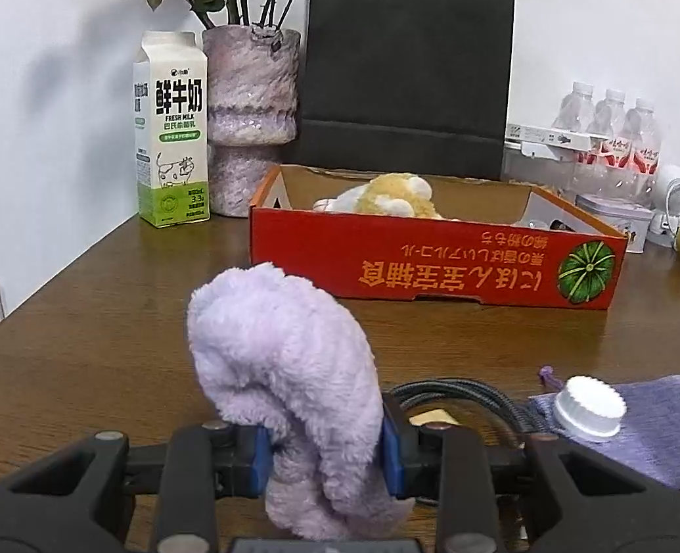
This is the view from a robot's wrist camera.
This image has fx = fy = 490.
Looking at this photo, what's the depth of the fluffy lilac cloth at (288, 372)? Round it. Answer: 11 cm
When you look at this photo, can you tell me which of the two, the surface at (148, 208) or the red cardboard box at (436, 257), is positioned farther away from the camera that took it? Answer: the surface at (148, 208)
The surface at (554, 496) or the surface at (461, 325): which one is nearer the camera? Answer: the surface at (554, 496)
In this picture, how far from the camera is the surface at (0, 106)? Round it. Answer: 63 cm
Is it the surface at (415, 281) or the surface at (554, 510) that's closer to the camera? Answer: the surface at (554, 510)
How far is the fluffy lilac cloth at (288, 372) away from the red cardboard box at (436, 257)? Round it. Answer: 28 cm
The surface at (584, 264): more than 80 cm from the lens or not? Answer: no
